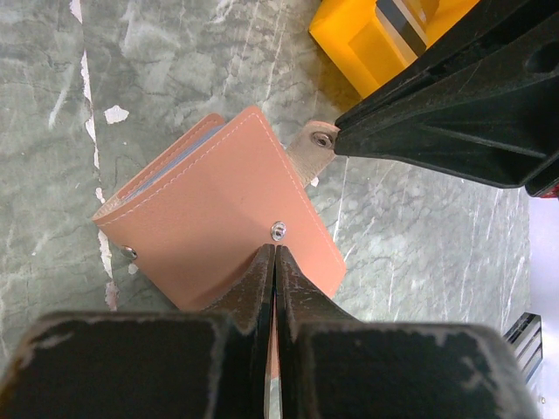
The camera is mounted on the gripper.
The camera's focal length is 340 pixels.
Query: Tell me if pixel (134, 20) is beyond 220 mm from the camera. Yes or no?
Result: No
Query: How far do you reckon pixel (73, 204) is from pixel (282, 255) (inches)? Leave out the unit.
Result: 3.1
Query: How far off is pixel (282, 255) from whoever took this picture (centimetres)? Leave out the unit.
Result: 13.1
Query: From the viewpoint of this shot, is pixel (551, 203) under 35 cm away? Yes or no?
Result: No
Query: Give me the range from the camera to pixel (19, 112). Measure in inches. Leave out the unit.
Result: 4.4
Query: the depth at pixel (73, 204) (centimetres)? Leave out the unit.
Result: 12.1
